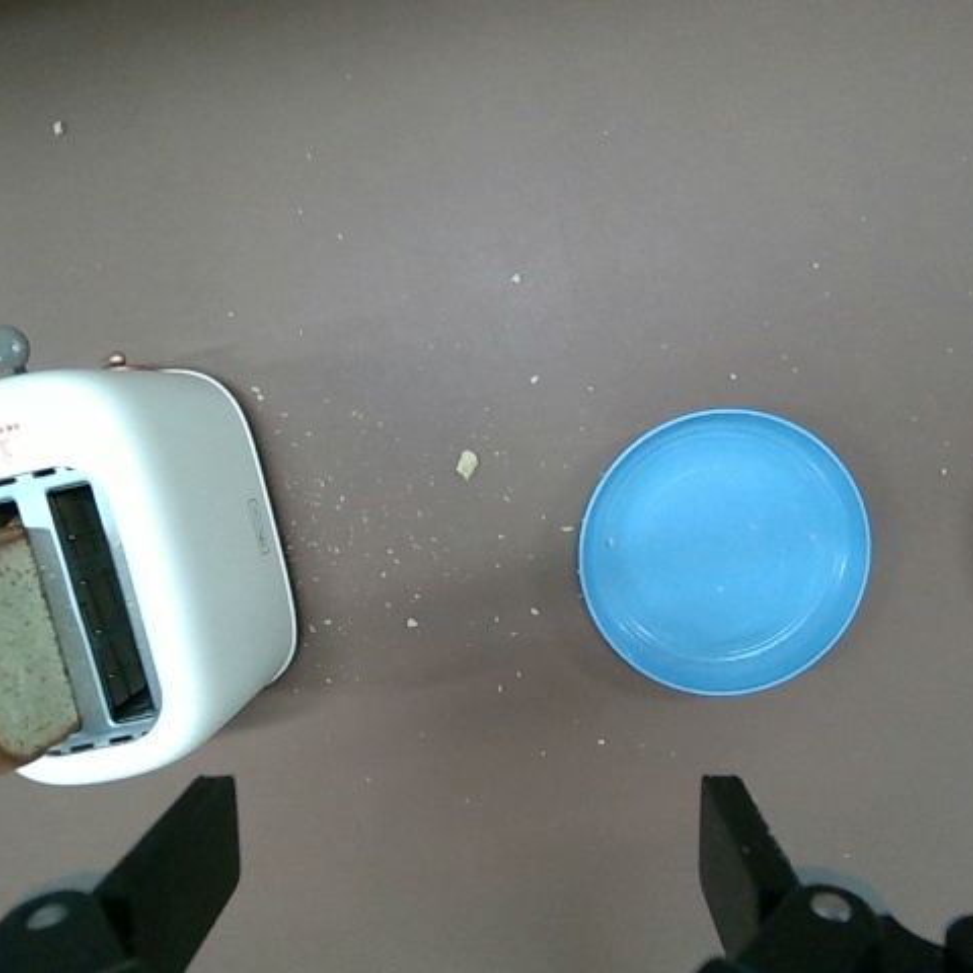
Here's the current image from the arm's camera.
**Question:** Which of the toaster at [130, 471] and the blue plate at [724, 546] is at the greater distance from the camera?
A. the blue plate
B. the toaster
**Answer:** A.

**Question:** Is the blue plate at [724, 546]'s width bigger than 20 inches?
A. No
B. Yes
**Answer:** A.

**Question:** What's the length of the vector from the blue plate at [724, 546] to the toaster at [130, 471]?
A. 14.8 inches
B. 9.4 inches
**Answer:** A.

